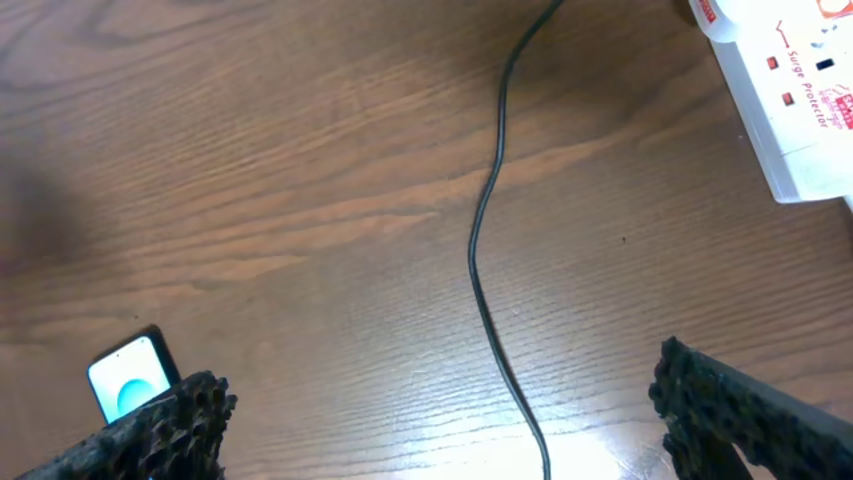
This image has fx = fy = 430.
In the tool frame, the up-or-down offset from the tool line to the socket is 46 mm up.
The charger sits 299 mm from the camera.
Relative to the camera, the phone sits at a depth of 349 mm.
